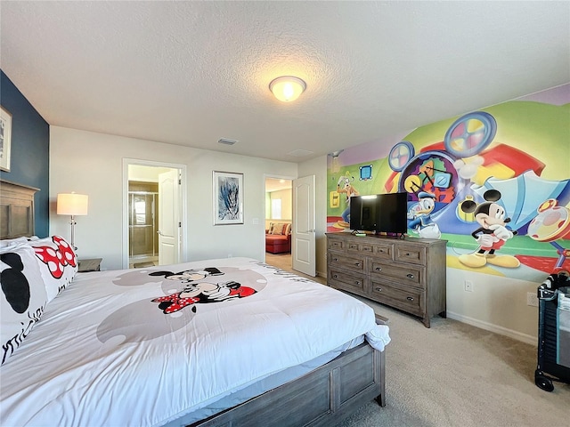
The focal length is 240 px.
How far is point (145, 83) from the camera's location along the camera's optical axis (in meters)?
2.12

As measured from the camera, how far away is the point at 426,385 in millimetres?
1795

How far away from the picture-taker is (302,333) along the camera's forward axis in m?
1.24

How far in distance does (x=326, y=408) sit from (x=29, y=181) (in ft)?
11.6

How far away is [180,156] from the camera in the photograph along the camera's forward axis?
13.3 ft

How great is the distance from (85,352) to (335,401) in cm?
130

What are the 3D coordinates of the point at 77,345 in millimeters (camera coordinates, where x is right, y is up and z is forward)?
(-886, -566, 1006)

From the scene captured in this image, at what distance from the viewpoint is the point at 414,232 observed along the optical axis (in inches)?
127

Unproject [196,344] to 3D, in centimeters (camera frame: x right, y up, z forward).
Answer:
(-38, -57, 102)

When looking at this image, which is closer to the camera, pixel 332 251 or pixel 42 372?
pixel 42 372

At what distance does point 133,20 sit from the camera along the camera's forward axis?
1442mm

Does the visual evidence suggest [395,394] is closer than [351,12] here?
No

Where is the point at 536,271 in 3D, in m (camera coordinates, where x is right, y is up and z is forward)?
(2.48, -0.57, 2.32)

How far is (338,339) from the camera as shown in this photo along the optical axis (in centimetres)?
135

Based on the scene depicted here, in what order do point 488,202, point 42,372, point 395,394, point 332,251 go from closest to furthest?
1. point 42,372
2. point 395,394
3. point 488,202
4. point 332,251

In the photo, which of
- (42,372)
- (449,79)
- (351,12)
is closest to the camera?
(42,372)

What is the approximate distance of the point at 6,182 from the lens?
1818 millimetres

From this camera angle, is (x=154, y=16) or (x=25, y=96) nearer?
(x=154, y=16)

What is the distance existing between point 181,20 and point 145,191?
604 centimetres

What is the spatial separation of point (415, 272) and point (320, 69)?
2.41 meters

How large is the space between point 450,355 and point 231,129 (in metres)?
3.54

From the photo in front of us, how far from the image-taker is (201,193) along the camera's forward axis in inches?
167

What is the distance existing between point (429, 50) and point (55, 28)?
252cm
